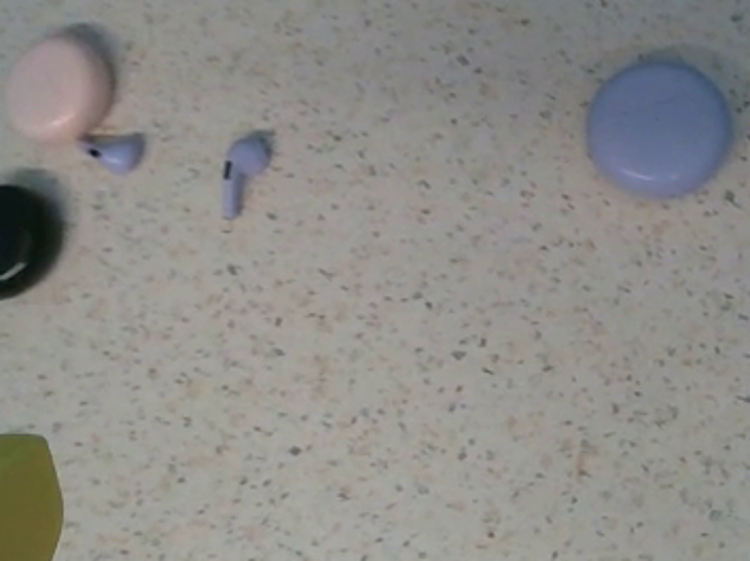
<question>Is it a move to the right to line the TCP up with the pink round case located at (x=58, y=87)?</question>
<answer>no</answer>
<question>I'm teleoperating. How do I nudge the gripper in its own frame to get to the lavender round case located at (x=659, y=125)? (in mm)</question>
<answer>83 right, 39 down, 191 forward</answer>
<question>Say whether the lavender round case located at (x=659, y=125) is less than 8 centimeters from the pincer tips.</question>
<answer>no</answer>
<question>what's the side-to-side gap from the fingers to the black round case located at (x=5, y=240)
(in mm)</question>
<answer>169 left</answer>
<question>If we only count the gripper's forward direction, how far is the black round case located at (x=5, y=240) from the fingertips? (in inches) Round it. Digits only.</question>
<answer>9</answer>
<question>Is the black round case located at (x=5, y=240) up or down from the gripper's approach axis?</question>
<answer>down</answer>
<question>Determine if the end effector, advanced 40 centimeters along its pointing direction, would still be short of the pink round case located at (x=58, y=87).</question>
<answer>no</answer>
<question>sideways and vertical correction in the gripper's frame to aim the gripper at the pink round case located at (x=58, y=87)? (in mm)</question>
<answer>154 left, 54 down</answer>
